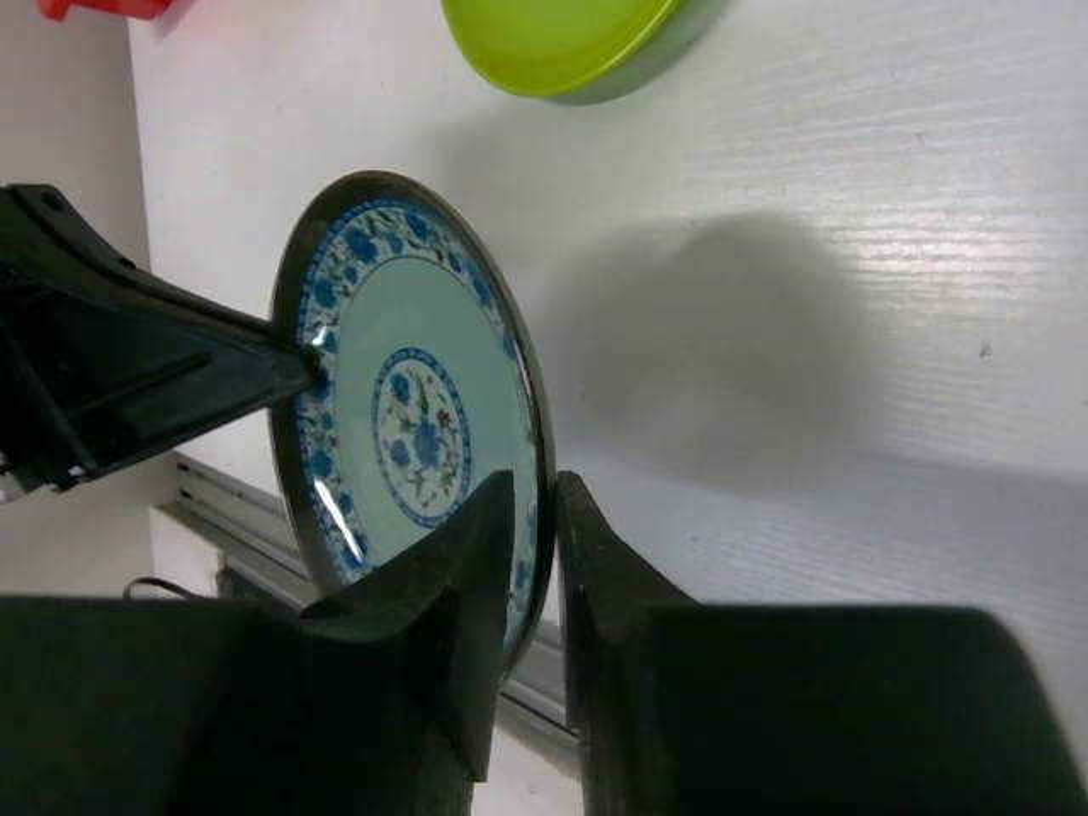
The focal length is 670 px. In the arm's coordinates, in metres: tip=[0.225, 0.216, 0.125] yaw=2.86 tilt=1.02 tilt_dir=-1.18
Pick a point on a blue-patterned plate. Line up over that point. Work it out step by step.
Blue-patterned plate: at (429, 403)
Going straight down, the gripper lands at: (771, 430)
Error right in the image ≈ -0.056 m
Error up in the image ≈ 0.013 m
Image right, in the arm's axes = (cos(yaw), sin(yaw)) = (cos(2.86), sin(2.86)) = (-0.961, 0.278)
Image up, in the arm's axes = (-sin(yaw), cos(yaw)) = (-0.278, -0.961)
Move = error right × image right + error up × image up = -0.056 × (-0.961, 0.278) + 0.013 × (-0.278, -0.961) = (0.050, -0.028) m
Target = tip + move = (0.225, 0.216) + (0.050, -0.028) = (0.275, 0.188) m
Distance to move = √(0.050² + (-0.028)²) = 0.057 m
Lined up to begin with (within 0.02 m)? 0.057 ≥ 0.02, so no
